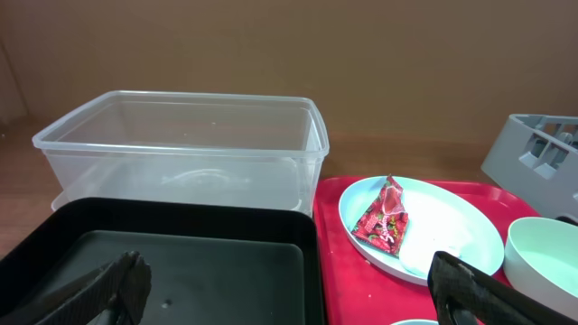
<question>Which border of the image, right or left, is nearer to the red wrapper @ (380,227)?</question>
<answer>Right</answer>
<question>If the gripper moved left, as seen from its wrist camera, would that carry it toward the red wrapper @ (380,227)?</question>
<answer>No</answer>
